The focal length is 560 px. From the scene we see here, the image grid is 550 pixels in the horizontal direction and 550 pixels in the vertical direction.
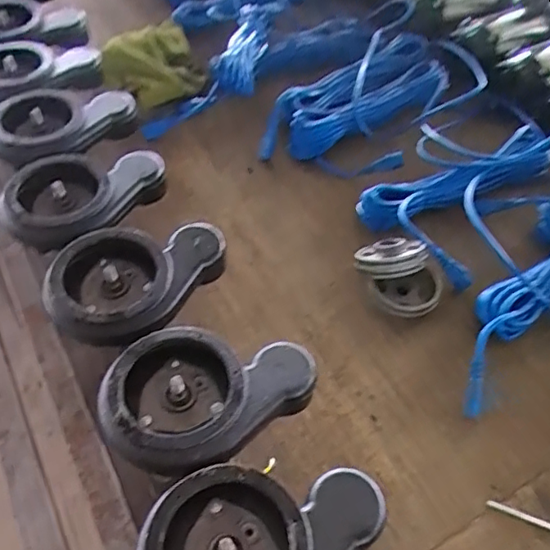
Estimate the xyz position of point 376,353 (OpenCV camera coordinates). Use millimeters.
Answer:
(126, 99, 700)

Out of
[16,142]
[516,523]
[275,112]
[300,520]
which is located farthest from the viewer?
[275,112]

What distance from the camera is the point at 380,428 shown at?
2.075ft

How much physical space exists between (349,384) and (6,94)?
55.8 cm

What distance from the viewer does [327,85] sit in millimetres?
993

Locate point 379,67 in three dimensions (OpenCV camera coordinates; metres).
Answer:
(0.197, -0.393, 1.061)

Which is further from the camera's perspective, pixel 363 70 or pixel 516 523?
pixel 363 70

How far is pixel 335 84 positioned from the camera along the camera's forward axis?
1.001 meters

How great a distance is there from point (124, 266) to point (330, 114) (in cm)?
52.8

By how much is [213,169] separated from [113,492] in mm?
517

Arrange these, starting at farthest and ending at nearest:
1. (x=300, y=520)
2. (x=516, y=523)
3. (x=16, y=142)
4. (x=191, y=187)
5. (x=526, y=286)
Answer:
(x=191, y=187), (x=526, y=286), (x=16, y=142), (x=516, y=523), (x=300, y=520)

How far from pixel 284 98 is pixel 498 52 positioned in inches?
17.45

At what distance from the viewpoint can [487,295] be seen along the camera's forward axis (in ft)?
2.337

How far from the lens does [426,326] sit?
731mm

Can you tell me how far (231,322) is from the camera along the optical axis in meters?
0.694

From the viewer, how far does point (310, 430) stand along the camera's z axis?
63.0 cm

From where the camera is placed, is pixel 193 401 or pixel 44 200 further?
pixel 44 200

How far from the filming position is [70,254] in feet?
1.772

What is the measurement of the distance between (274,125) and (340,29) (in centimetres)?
39.2

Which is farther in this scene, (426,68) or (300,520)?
(426,68)

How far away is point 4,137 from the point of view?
25.30 inches

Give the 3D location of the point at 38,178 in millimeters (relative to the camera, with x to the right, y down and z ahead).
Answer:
(-257, -105, 610)

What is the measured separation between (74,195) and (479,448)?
0.522 meters
